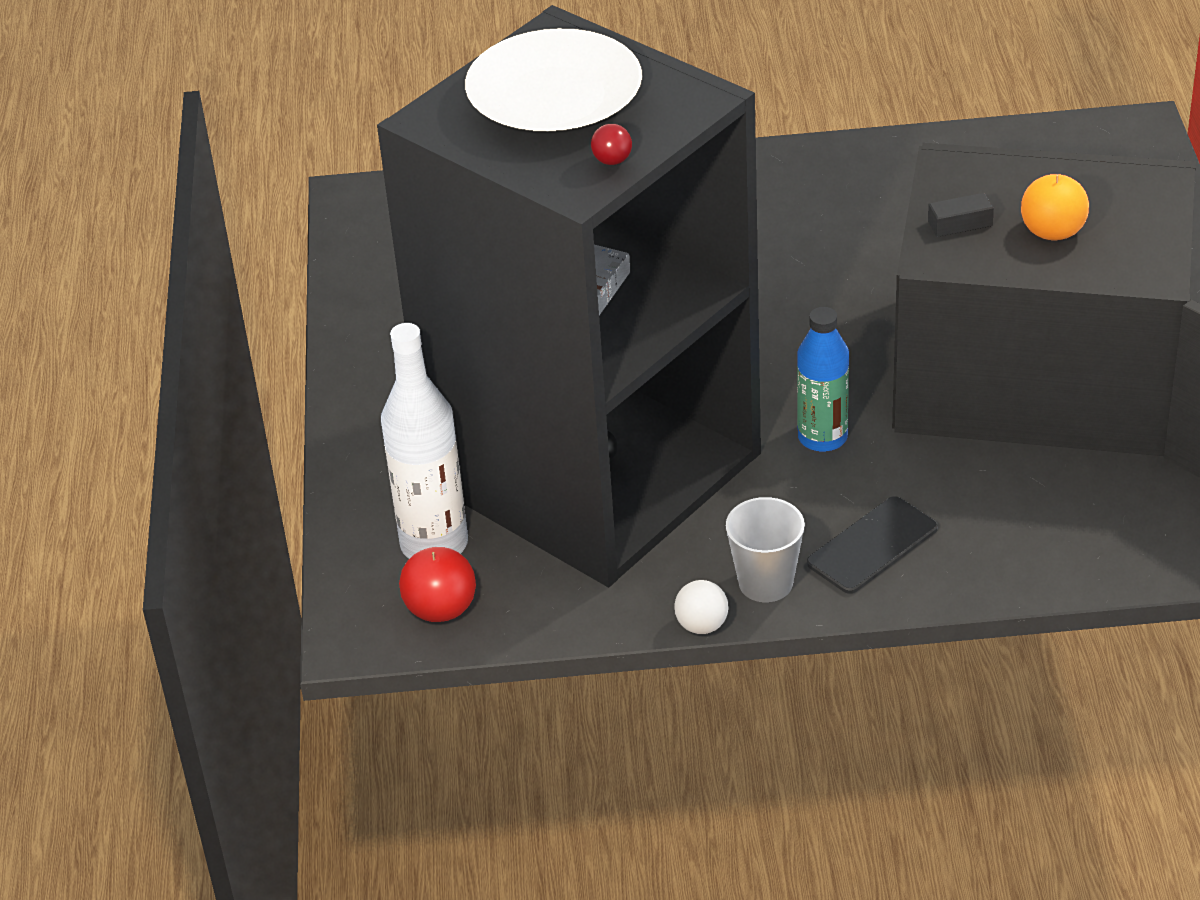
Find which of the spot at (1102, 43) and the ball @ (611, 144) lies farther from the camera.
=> It's the spot at (1102, 43).
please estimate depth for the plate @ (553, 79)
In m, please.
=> It's roughly 2.63 m from the lens.
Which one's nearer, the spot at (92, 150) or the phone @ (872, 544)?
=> The phone @ (872, 544) is closest.
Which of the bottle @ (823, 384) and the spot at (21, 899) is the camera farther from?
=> That would be the spot at (21, 899).
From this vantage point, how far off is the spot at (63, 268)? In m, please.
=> 4.61 m or so.
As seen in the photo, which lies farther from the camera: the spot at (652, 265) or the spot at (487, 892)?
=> The spot at (487, 892) is more distant.
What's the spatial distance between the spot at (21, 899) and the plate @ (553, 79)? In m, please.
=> Close to 1.57 m.
